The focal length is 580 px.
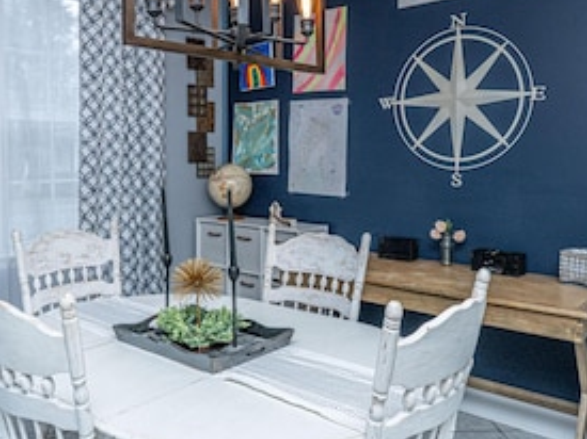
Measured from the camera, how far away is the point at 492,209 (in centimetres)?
302

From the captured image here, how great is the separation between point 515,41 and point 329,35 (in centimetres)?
116

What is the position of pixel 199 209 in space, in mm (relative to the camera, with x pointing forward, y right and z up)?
(4026, -665, 73)

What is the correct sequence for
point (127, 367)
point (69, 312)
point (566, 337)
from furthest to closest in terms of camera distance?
point (566, 337) → point (127, 367) → point (69, 312)

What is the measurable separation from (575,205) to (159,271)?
7.72 feet

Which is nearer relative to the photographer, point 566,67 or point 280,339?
point 280,339

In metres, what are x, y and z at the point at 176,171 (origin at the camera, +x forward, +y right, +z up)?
(3.82, -0.79, 0.33)

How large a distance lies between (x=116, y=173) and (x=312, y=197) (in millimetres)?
1234

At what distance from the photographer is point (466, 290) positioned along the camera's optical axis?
8.49 feet

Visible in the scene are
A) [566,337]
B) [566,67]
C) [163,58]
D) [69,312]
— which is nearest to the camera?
[69,312]

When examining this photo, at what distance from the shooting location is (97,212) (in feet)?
10.7

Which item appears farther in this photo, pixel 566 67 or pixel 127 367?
pixel 566 67

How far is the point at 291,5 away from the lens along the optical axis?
371 cm

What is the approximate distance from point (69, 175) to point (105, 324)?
148cm

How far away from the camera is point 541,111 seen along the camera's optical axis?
112 inches

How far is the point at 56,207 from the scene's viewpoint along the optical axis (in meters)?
3.17

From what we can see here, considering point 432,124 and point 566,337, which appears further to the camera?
point 432,124

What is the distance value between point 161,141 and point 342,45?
1275mm

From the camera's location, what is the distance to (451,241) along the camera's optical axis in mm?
3073

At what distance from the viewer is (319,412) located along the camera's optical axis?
139cm

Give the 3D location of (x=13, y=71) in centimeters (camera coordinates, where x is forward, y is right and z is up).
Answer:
(294, -147, 78)

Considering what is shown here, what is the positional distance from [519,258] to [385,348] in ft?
6.19

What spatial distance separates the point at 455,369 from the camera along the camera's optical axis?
131cm
